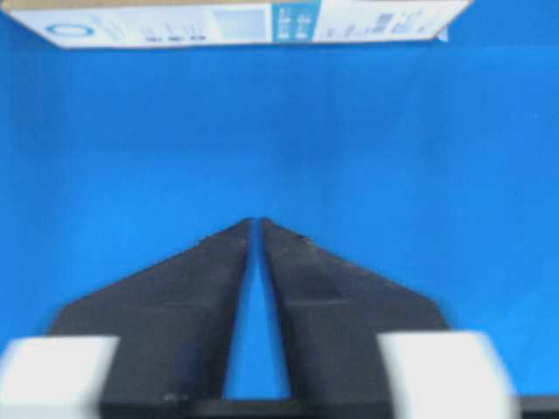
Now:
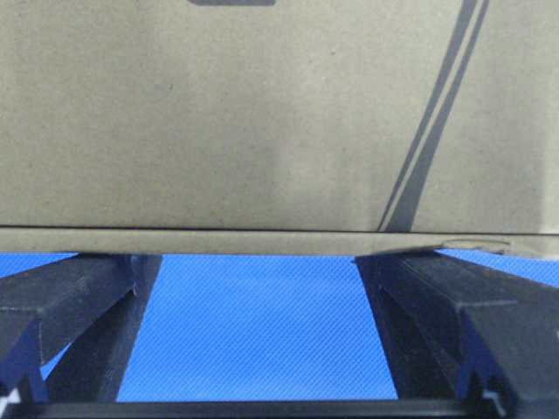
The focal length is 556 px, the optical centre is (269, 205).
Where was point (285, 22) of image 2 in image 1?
out of view
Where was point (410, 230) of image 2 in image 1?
out of view
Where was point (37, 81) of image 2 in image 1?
out of view
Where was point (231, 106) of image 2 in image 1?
out of view
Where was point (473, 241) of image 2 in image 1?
out of view
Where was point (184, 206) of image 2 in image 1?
out of view
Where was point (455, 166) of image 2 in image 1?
out of view
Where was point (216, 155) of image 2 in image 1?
out of view
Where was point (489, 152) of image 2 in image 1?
out of view
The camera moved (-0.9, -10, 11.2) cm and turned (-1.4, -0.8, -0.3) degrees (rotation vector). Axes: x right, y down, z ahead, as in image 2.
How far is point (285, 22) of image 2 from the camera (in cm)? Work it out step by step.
In image 1: out of view, so can't triangulate
Depth by eye: about 11.4 cm
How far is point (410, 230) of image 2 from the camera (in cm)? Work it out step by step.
In image 1: out of view, so can't triangulate
Depth by eye: about 12.1 cm
